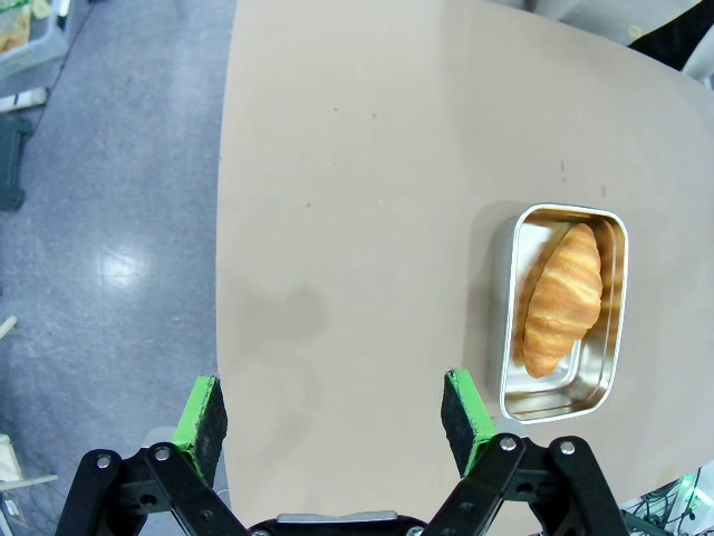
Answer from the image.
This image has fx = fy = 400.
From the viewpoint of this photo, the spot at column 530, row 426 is 36.6 cm away.
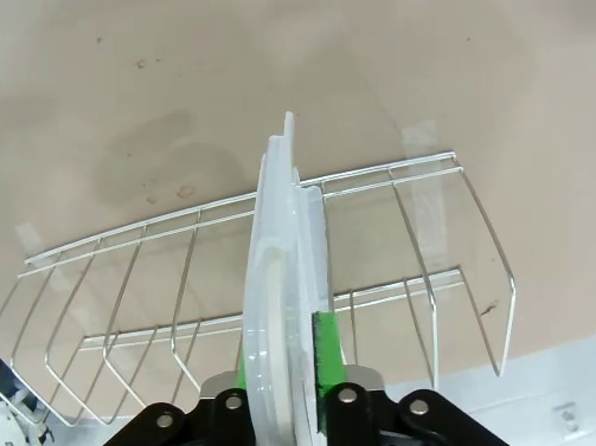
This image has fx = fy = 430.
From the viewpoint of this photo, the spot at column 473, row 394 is 133.7 cm away.
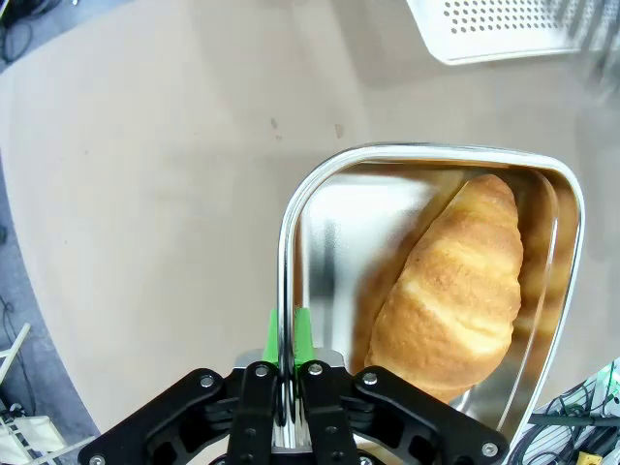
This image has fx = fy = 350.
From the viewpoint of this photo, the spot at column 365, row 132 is 29.7 cm away.
